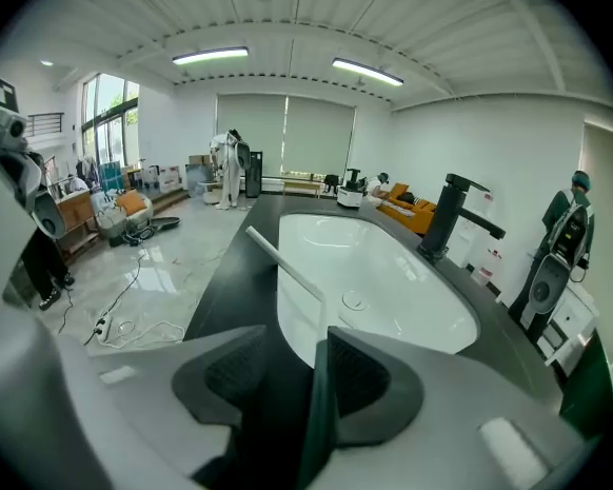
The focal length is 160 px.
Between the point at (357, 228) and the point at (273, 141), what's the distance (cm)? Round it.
420 cm or so.
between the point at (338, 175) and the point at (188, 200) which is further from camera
The point at (338, 175).
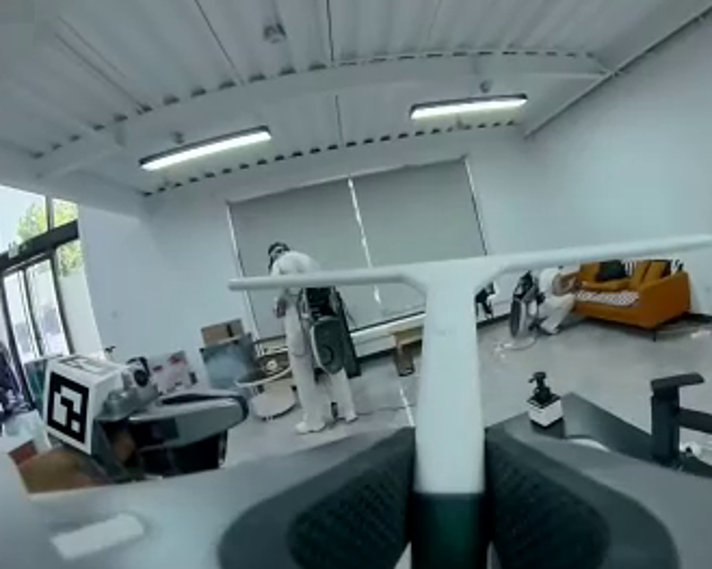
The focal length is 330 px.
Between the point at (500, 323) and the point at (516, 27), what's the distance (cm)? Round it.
379 cm or so.
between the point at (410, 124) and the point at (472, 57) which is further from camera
The point at (410, 124).
